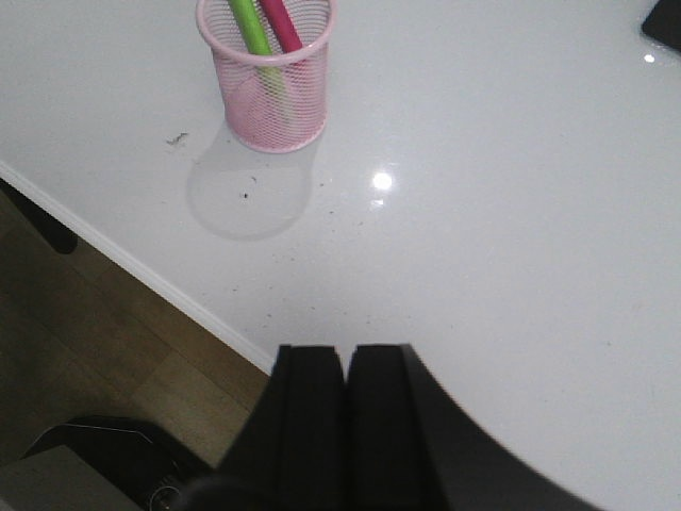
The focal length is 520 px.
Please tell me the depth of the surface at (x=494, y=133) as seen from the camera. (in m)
0.425m.
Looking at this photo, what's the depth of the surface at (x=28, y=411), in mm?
1063mm.
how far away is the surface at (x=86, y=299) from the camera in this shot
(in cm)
117.0cm.
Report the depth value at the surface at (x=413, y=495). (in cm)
7.4cm.
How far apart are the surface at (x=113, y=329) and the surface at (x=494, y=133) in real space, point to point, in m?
0.983m.
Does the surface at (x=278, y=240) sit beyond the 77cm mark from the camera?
No.
